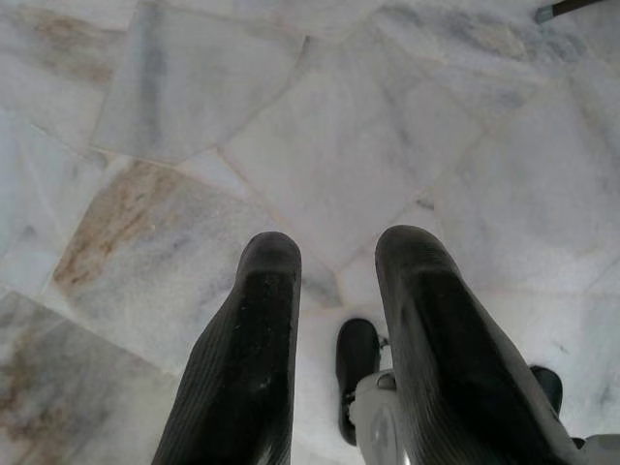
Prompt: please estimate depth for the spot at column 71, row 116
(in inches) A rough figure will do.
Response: 29 inches

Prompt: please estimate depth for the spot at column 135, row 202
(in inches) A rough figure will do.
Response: 27 inches

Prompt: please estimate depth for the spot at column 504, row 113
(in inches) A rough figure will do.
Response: 28 inches

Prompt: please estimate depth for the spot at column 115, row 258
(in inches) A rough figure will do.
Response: 27 inches

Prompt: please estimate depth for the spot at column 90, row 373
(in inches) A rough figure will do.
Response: 26 inches

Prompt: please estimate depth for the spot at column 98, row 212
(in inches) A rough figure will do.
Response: 27 inches

